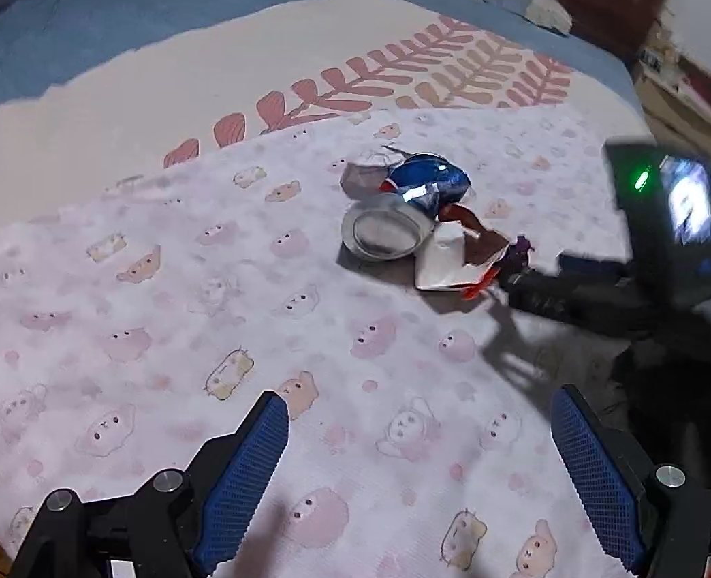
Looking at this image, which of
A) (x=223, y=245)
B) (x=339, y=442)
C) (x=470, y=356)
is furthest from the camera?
(x=223, y=245)

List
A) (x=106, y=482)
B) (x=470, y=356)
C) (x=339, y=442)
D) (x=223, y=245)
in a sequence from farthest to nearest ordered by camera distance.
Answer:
(x=223, y=245)
(x=470, y=356)
(x=339, y=442)
(x=106, y=482)

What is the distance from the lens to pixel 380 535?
15.6 cm

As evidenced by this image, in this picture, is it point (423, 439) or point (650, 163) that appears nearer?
point (650, 163)

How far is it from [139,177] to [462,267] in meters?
0.278

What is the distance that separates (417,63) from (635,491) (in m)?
0.702

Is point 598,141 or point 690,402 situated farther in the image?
point 598,141

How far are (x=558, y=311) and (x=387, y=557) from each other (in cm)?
14.7

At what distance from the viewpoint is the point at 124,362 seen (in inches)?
7.99

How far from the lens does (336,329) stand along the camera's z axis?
250 millimetres

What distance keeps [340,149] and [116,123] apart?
247 millimetres

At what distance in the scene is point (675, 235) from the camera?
0.479 feet

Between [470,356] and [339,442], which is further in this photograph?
[470,356]

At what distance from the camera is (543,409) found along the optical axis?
22.1cm

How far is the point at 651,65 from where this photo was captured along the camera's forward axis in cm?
120.2

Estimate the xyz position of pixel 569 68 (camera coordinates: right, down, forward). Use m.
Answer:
(0.468, -0.508, 0.765)

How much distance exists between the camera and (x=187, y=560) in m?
0.056

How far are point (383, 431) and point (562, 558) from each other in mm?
113

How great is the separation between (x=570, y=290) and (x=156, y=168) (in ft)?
1.112

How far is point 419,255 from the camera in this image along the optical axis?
28.4cm

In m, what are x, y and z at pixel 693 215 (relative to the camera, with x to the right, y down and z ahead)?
(0.161, -0.037, 0.151)

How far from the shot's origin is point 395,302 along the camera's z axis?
0.281 meters

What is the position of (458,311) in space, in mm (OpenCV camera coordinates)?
(71, 15, 284)
